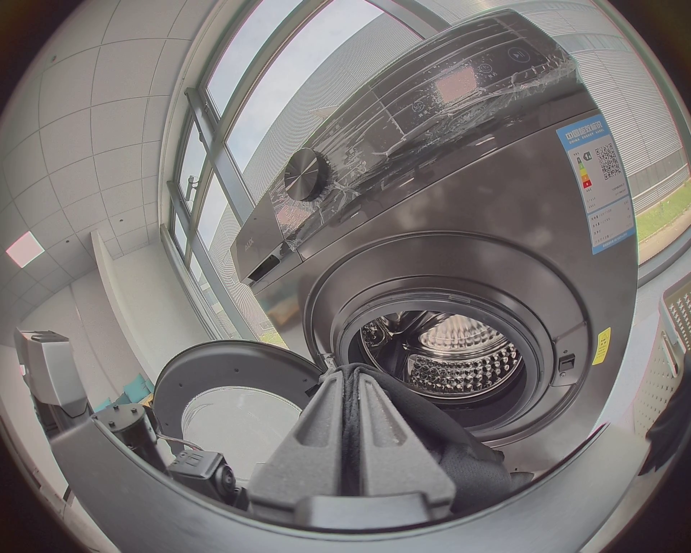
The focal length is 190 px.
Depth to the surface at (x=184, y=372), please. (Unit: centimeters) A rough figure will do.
26 cm
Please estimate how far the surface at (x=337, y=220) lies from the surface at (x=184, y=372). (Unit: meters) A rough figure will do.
0.38 m
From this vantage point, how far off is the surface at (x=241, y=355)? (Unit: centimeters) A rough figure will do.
29 cm
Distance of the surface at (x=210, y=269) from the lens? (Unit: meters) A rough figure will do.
2.11 m
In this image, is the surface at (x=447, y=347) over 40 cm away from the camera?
yes
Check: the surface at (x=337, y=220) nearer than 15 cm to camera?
no
